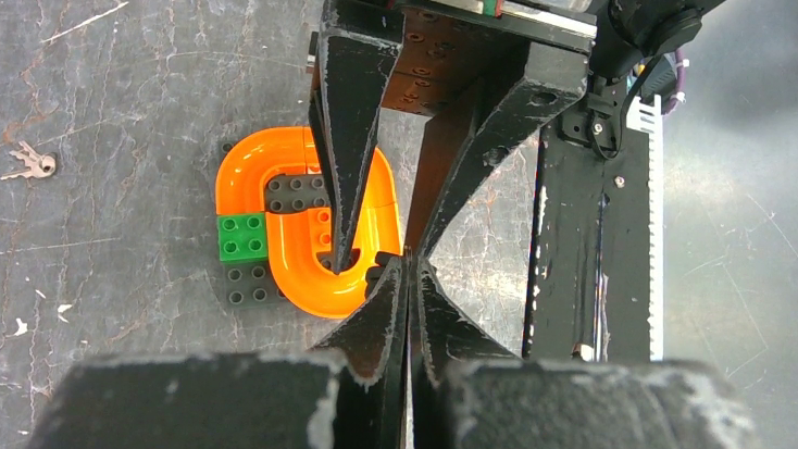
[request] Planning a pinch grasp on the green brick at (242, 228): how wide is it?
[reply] roughly 31 mm
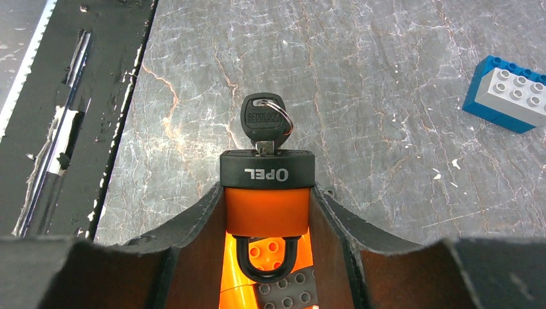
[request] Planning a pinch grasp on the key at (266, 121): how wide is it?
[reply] roughly 22 mm
